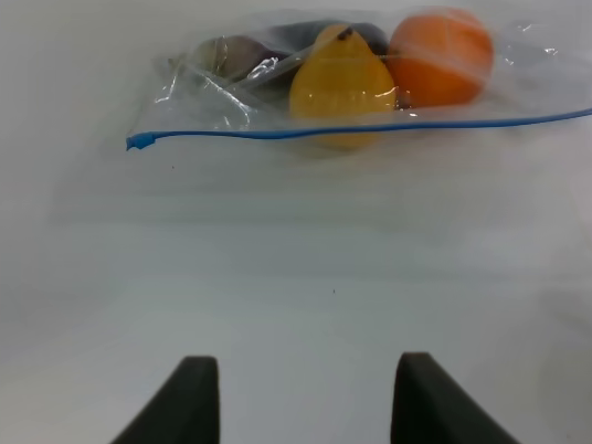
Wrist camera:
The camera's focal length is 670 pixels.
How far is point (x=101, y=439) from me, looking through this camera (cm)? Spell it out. thirty-two centimetres
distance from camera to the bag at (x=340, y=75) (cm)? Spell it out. forty-four centimetres
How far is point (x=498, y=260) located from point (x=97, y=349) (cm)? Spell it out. twenty-three centimetres
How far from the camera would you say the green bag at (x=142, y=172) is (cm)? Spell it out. not found
